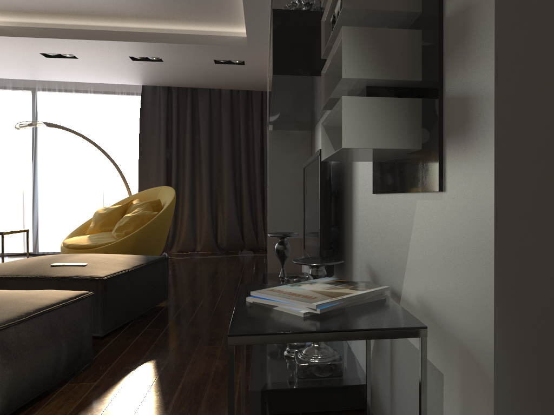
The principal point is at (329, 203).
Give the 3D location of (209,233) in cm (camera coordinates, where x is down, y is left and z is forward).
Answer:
(48, 185, 735)

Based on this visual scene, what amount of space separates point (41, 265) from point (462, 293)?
296 centimetres

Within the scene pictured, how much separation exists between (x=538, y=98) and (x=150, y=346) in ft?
8.38

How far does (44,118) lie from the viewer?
708 cm

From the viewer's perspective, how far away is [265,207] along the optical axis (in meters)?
7.50

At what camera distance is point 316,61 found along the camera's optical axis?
7.68 ft

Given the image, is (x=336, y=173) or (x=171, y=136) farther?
(x=171, y=136)

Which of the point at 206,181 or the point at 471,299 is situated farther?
the point at 206,181

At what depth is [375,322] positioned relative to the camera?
1127mm

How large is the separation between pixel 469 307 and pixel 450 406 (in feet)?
0.88

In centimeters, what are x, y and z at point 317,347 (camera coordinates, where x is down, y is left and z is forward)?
(62, 5, 203)

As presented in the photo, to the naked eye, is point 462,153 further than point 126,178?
No

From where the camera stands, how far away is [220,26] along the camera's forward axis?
509 centimetres

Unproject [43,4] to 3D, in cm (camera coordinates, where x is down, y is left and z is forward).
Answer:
(-188, 271, 450)

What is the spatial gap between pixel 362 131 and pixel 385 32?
26cm

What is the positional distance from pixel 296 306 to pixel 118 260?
2561 millimetres

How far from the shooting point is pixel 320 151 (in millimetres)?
2435

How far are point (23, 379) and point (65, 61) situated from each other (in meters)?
4.96

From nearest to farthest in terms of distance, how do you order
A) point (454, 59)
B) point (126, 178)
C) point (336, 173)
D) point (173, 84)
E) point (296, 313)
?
point (454, 59)
point (296, 313)
point (336, 173)
point (173, 84)
point (126, 178)

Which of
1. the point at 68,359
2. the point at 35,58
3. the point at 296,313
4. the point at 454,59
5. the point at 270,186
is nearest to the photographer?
the point at 454,59

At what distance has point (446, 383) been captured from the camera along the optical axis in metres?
1.12

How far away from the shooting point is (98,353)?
2.62 m

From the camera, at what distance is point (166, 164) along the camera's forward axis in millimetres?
7147
